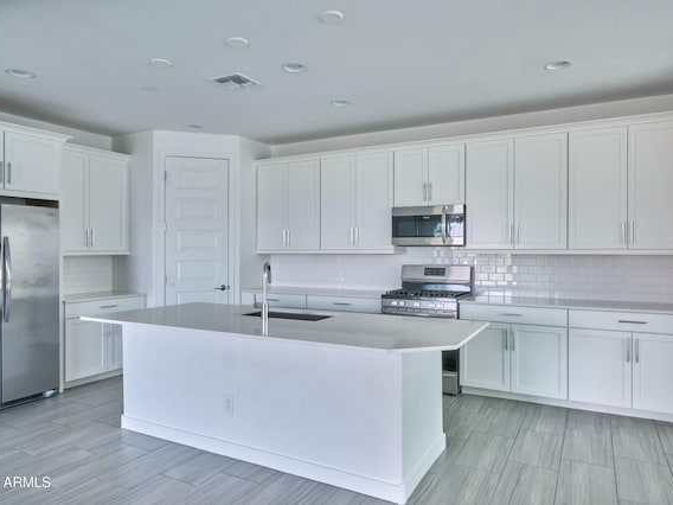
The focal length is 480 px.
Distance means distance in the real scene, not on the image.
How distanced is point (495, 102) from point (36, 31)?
349cm

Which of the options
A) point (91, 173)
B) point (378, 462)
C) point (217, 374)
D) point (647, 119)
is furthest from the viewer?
point (91, 173)

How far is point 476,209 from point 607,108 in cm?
144

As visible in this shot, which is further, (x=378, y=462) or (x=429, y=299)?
(x=429, y=299)

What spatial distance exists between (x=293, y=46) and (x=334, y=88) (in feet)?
2.81

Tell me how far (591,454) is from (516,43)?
2.71m

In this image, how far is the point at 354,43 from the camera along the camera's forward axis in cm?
302

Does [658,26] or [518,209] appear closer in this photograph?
[658,26]

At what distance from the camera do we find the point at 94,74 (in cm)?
358

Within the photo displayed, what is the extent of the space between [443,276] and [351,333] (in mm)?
2400

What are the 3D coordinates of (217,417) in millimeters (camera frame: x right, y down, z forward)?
(-796, 1108, 3208)

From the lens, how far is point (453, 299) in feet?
14.2

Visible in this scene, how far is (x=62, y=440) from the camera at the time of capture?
345 cm

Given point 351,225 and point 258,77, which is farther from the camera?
point 351,225

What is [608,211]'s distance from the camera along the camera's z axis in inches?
156

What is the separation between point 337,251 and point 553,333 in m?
2.37

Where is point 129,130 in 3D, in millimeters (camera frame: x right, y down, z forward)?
(-2293, -1349, 5337)

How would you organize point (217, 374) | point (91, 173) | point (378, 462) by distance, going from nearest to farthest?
point (378, 462) → point (217, 374) → point (91, 173)

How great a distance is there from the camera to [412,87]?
3851 mm

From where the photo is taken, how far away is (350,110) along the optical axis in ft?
14.9

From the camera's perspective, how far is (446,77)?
363cm

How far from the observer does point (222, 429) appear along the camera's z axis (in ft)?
10.5

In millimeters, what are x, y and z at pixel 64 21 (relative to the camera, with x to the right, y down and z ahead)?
(-1554, -1318, 2757)
